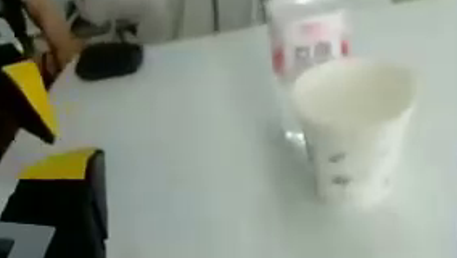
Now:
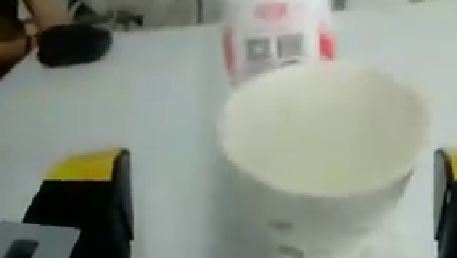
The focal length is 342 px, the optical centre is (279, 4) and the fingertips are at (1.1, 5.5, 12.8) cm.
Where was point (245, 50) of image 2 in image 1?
[294, 56]
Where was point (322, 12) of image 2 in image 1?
[342, 25]
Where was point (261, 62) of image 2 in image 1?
[304, 63]
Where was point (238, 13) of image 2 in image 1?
[287, 30]
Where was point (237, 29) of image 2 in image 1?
[287, 42]
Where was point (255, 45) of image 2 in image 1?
[300, 52]
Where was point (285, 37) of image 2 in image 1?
[319, 45]
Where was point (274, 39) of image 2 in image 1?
[312, 47]
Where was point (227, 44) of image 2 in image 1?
[278, 52]
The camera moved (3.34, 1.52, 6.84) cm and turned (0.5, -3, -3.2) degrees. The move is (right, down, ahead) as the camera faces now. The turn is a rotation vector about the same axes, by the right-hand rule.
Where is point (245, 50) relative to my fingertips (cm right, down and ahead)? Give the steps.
Same point in image 1: (294, 56)
Lens distortion: small
With the camera's turn undone = (294, 56) rotated by (-0.5, 3, 3.2) degrees = (309, 61)
Disparity in x = 309 − 245 = 64 px
Pixels from centre = 309 − 279 = 30 px
Depth = (focal length × move right − pixels from centre × move ahead) ÷ disparity = (342 × 3.34 − 30 × 6.84) ÷ 64 = (1142.28 − 205.2) ÷ 64 = 937.08 ÷ 64 = 14.6 cm
Right of the camera = (x − centre x) × depth ÷ focal length = (245 − 279) × 14.6 ÷ 342 = -1.5 cm
Down from the camera = (y − centre y) × depth ÷ focal length = (50 − 4) × 14.6 ÷ 342 = 2.0 cm
From the fingertips = (right, down, depth) − fingertips = (-1.5, 2.0, 14.6) − (1.1, 5.5, 12.8) = (-2.6, -3.5, 1.8) cm
Between the fingers? no
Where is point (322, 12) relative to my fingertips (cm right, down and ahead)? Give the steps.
Same point in image 1: (342, 25)
Lens distortion: small
With the camera's turn undone = (342, 25) rotated by (-0.5, 3, 3.2) degrees = (359, 32)
Disparity in x = 359 − 322 = 37 px
Pixels from centre = 359 − 279 = 80 px
Depth = (focal length × move right − pixels from centre × move ahead) ÷ disparity = (342 × 3.34 − 80 × 6.84) ÷ 37 = (1142.28 − 547.2) ÷ 37 = 595.08 ÷ 37 = 16.1 cm
Right of the camera = (x − centre x) × depth ÷ focal length = (322 − 279) × 16.1 ÷ 342 = 2.0 cm
Down from the camera = (y − centre y) × depth ÷ focal length = (12 − 4) × 16.1 ÷ 342 = 0.4 cm
From the fingertips = (right, down, depth) − fingertips = (2.0, 0.4, 16.1) − (1.1, 5.5, 12.8) = (0.9, -5.1, 3.3) cm
Between the fingers? no
